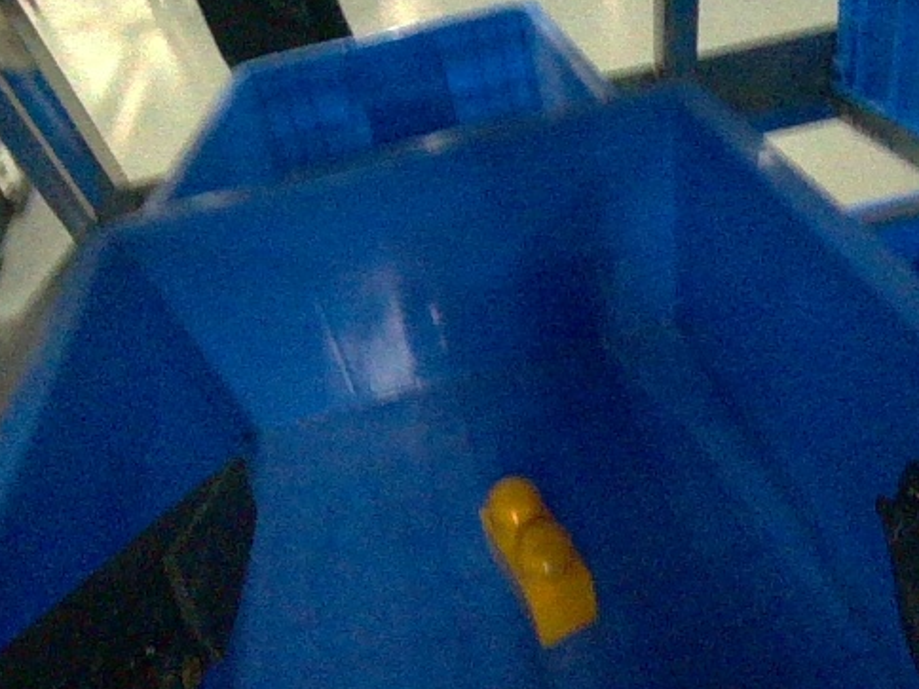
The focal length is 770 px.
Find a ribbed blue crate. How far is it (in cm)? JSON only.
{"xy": [304, 111], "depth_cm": 81.1}
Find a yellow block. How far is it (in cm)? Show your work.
Location: (538, 553)
Endpoints: (503, 481), (576, 631)
Span in pixels = sqrt((576 - 503)**2 + (631 - 481)**2) = 167 px
True span ~ 7.9 cm
Distance = focal length * true span / span in pixels = 770 * 7.9 / 167 = 36.4 cm
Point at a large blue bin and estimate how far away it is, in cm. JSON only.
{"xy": [656, 331], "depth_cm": 52.4}
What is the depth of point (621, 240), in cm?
48.3
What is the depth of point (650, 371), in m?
0.499
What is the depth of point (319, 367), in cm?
50.0
